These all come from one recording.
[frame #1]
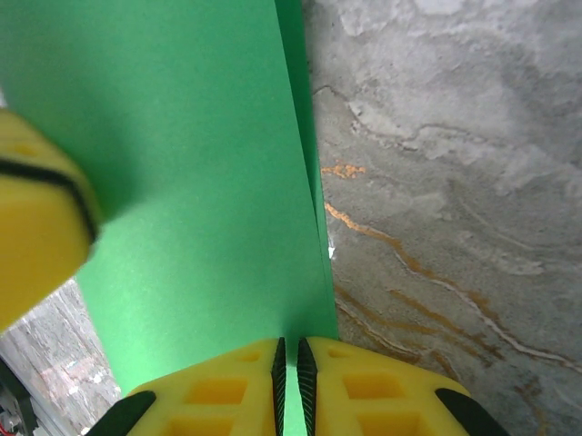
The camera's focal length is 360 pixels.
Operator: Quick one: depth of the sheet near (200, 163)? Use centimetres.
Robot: 8.0 centimeters
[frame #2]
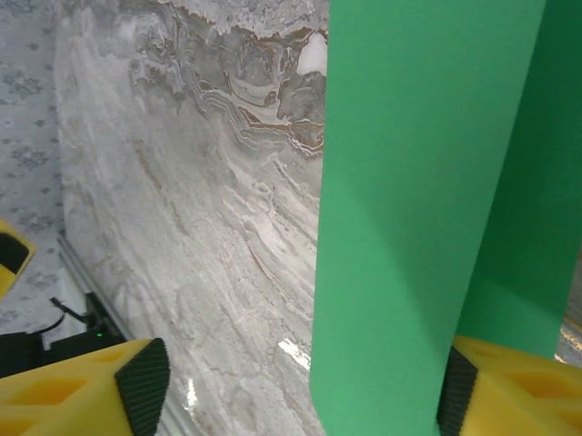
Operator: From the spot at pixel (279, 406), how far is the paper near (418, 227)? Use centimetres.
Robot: 17.2 centimeters
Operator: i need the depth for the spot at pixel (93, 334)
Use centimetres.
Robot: 44.0 centimeters
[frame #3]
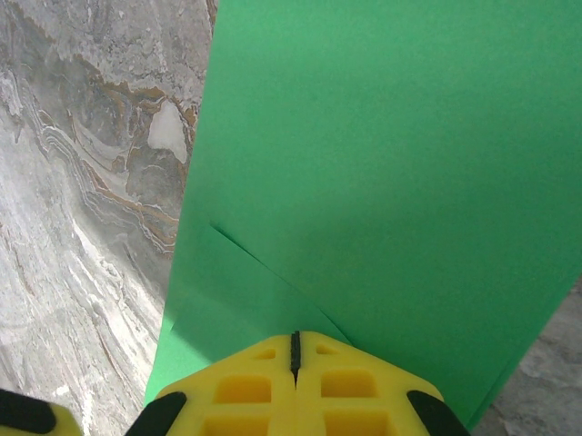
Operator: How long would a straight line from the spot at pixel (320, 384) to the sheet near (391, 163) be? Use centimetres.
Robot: 4.7 centimeters
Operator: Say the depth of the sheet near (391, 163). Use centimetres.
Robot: 7.6 centimeters
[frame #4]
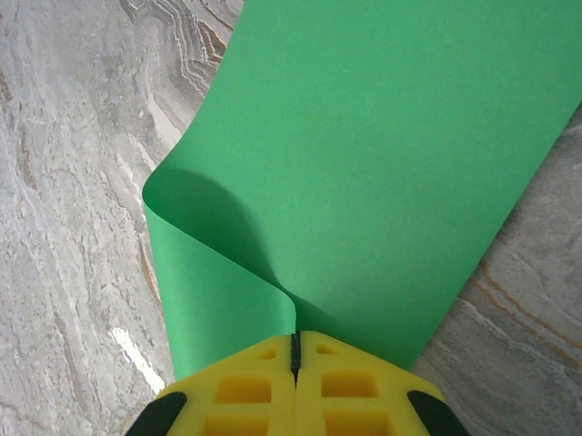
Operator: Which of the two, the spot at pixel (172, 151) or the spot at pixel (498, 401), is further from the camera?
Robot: the spot at pixel (172, 151)
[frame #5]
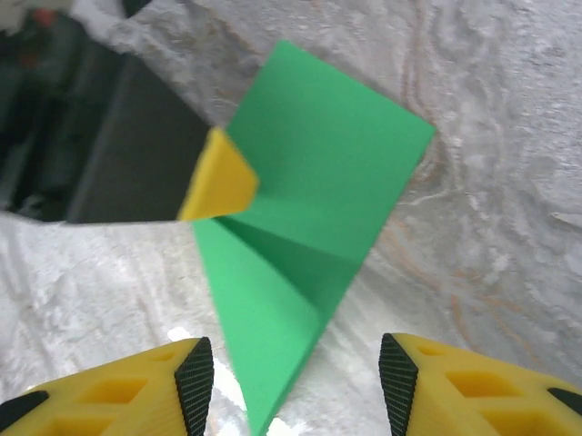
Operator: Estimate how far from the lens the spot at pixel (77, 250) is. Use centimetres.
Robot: 24.9 centimeters
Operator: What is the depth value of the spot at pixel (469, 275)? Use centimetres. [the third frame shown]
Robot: 6.9 centimeters
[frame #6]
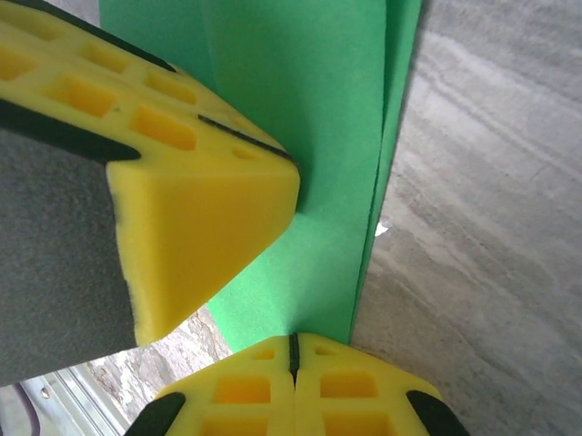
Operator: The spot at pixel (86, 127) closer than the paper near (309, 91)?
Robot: yes
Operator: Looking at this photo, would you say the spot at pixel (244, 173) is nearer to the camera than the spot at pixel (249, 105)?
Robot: yes
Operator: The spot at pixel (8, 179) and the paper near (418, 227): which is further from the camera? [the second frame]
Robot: the spot at pixel (8, 179)
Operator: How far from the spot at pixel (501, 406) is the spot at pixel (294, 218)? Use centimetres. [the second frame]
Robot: 12.7 centimeters
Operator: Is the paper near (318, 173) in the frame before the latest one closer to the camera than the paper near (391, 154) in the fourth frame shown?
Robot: no
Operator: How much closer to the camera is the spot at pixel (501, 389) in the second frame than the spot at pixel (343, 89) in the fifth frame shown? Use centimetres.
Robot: 14.1 centimeters
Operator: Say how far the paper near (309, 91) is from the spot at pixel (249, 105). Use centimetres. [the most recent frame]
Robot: 1.6 centimeters
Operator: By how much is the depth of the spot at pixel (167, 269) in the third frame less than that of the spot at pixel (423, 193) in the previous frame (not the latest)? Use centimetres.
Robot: 5.8 centimeters
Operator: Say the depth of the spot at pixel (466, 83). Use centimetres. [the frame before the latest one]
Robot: 19.1 centimeters
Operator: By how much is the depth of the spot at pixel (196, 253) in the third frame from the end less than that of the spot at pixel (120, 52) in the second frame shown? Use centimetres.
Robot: 21.1 centimeters
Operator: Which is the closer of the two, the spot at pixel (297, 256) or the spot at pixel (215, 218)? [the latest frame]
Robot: the spot at pixel (215, 218)
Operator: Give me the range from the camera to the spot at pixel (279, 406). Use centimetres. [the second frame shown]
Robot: 20.9 centimeters
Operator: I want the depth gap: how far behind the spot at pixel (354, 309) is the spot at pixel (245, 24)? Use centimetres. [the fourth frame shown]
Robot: 2.0 centimeters
